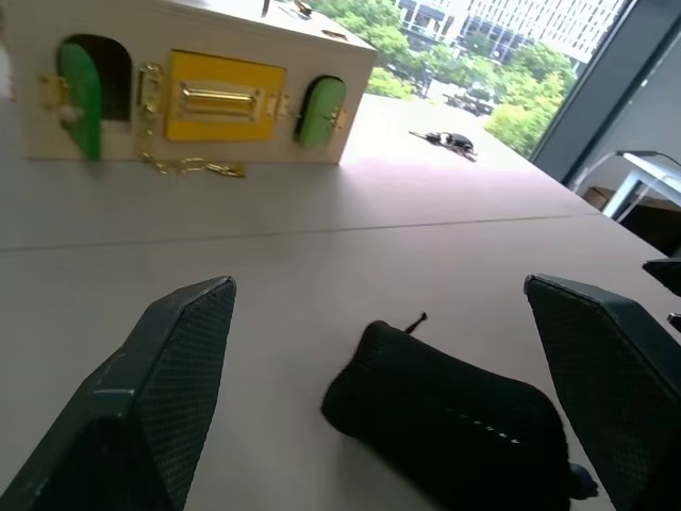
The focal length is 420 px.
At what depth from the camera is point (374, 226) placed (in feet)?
1.286

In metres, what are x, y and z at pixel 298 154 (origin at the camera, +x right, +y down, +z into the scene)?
(-0.042, -0.105, 0.427)

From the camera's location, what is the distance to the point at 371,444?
212 mm

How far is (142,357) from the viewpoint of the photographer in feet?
0.209

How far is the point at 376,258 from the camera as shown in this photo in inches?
13.87

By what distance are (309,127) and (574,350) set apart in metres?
0.360

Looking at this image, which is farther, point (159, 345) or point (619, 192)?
point (619, 192)

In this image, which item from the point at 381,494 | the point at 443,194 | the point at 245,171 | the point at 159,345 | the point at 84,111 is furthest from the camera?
the point at 443,194

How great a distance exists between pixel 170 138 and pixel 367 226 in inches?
7.14

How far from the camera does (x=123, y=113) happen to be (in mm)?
306

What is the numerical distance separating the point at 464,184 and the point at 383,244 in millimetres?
236

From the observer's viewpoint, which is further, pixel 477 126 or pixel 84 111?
pixel 477 126

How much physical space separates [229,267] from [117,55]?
0.537 ft

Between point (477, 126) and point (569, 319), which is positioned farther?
point (477, 126)

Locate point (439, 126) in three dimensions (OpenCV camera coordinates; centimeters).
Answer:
(17.7, -23.4, 74.4)

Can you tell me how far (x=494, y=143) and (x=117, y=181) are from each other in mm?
658

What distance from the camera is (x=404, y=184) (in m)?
0.491

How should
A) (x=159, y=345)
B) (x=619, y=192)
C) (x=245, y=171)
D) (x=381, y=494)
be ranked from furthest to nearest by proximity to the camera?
1. (x=619, y=192)
2. (x=245, y=171)
3. (x=381, y=494)
4. (x=159, y=345)

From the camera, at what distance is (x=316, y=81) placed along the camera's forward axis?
0.380m

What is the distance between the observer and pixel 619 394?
68 millimetres

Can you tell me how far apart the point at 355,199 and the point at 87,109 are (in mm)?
237

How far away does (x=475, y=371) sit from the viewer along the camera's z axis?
21.8cm

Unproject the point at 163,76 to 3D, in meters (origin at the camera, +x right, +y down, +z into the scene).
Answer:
(-0.128, -0.132, 0.302)
